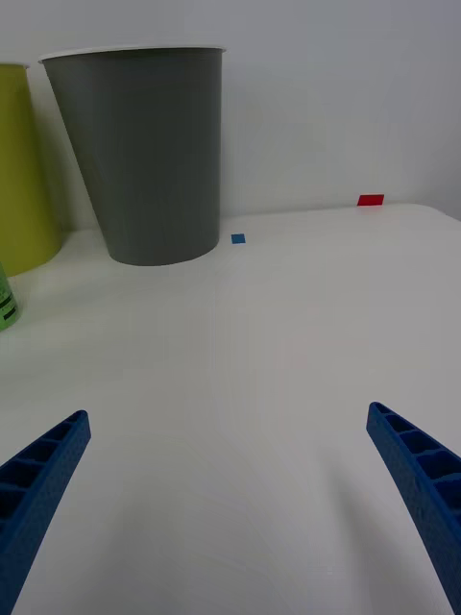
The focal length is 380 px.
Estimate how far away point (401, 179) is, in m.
0.63
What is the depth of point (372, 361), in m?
0.30
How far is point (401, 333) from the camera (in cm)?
32.6
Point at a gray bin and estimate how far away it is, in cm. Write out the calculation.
Pixel: (148, 146)
Edges: (132, 49), (136, 264)
Apparent size = sqrt((136 - 132)^2 + (264 - 49)^2) = 215 px
Real size ≈ 22.9 cm
Distance = focal length * real size / apparent size = 380 * 22.9 / 215 = 40.5 cm
